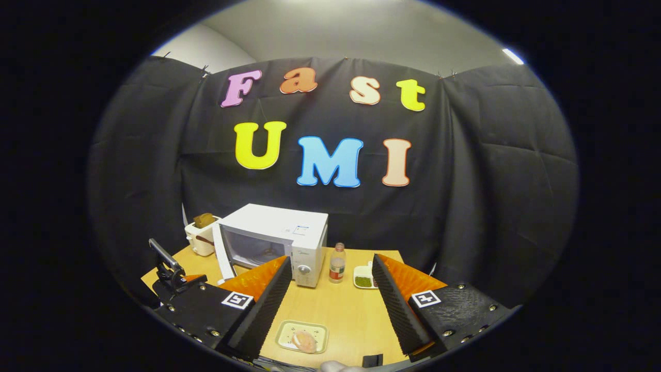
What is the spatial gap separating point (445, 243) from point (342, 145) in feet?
2.80

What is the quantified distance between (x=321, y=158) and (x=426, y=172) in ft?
2.06

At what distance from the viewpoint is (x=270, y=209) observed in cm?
72.8

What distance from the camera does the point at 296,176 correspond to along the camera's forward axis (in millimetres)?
906

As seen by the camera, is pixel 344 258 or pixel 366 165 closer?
pixel 344 258

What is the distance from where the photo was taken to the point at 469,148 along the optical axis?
0.61 m

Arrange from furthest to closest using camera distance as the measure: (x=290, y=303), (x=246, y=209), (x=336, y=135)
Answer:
(x=336, y=135)
(x=246, y=209)
(x=290, y=303)

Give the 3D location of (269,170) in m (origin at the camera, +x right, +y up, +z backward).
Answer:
(-0.357, 0.127, -0.897)

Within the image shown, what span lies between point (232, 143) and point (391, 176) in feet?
3.23

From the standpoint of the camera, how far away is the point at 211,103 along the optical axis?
2.546ft

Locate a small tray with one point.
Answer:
(285, 338)

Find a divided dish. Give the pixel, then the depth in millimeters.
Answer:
(364,277), 596 millimeters

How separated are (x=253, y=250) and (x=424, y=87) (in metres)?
1.44

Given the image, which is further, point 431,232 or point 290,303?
point 431,232

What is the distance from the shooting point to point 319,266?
0.59 meters

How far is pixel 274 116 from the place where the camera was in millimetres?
841

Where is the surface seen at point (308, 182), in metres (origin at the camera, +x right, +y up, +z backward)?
(-0.131, 0.045, -0.913)

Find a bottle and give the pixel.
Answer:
(337, 262)

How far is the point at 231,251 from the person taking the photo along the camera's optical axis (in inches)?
22.06

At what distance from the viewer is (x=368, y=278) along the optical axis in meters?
0.59
